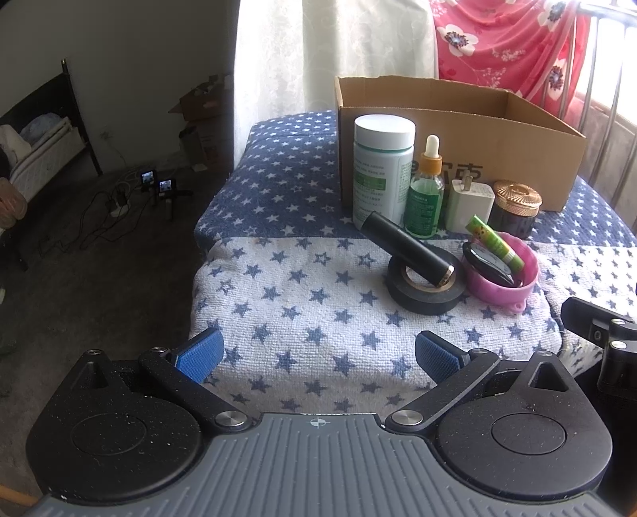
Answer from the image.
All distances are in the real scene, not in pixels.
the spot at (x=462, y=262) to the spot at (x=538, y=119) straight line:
29.9 cm
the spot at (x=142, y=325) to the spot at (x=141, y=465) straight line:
93.5 cm
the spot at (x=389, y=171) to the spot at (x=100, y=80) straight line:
212.1 cm
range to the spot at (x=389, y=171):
21.7 cm
